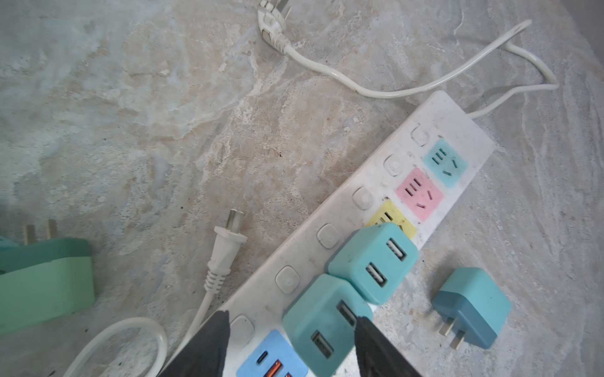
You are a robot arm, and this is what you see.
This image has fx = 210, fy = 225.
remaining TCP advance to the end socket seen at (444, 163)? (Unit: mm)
117
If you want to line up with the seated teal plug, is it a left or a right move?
right
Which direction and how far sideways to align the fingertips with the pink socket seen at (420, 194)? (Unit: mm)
right: 105
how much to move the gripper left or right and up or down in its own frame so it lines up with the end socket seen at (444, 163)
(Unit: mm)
right: 134 / up: 28
